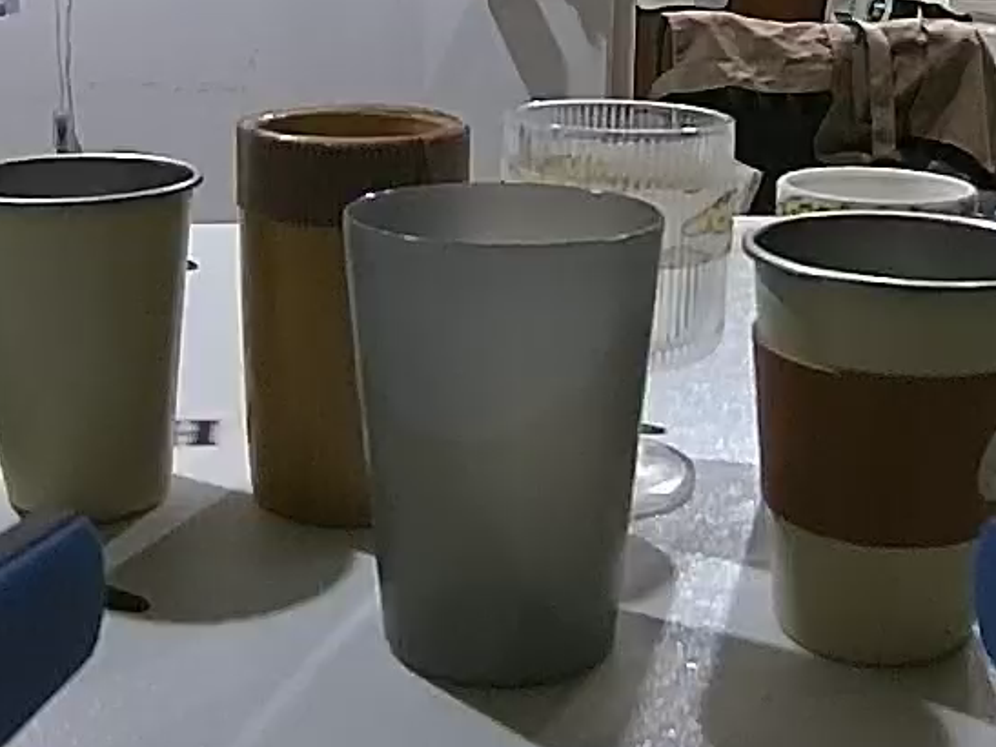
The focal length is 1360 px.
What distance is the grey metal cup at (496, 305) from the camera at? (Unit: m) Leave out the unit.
0.300
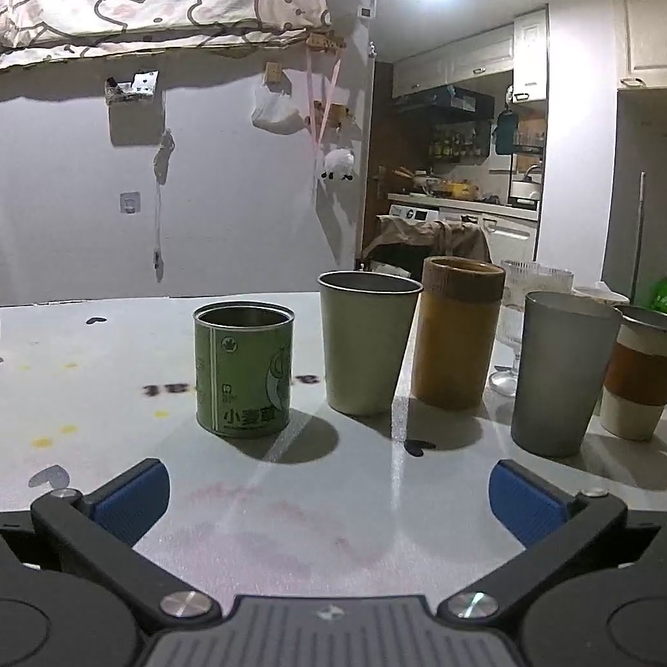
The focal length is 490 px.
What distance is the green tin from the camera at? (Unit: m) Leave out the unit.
0.328
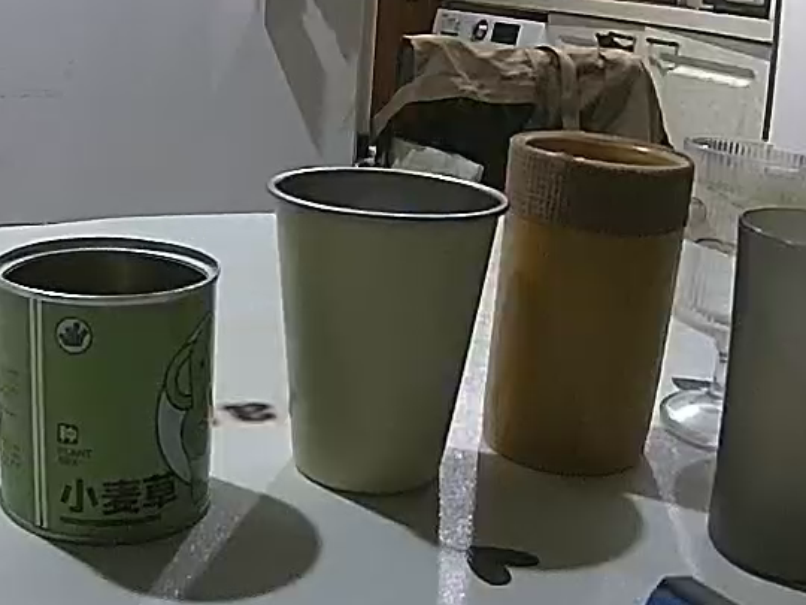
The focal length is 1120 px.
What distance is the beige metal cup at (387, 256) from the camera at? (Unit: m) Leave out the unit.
0.367
